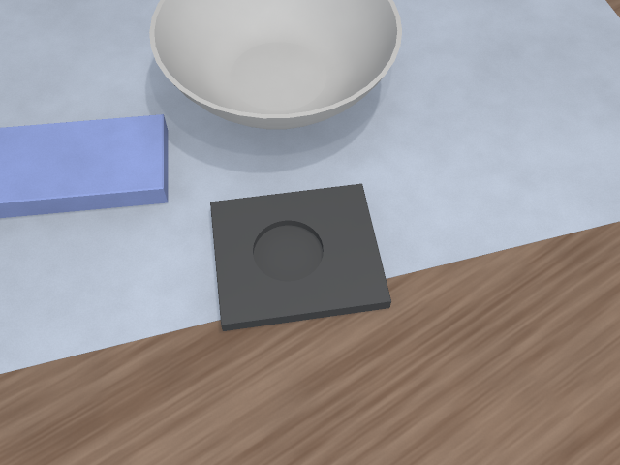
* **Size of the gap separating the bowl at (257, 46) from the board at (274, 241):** 4 centimetres
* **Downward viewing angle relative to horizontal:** 58 deg
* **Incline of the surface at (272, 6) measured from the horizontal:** 44 deg
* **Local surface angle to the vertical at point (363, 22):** 37 deg
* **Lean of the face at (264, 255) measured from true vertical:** 90 deg
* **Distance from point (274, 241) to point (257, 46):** 16 centimetres
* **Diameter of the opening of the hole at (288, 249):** 4 centimetres
